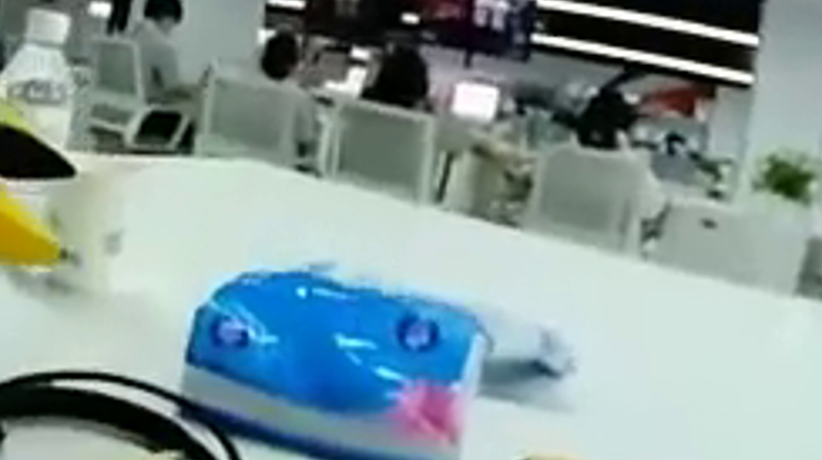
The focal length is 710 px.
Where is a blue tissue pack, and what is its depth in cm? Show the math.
Pixel: (323, 364)
Edges: (191, 328), (467, 402)
Apparent size = √((467 - 191)² + (402 - 328)²) = 286 px
Actual size ≈ 13.3 cm
Depth = focal length · actual size / apparent size = 710 · 13.3 / 286 = 33.0 cm
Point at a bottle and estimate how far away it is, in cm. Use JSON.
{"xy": [31, 95], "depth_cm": 47.6}
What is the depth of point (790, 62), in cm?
427.2
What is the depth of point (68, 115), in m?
0.498
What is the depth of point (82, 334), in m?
0.385
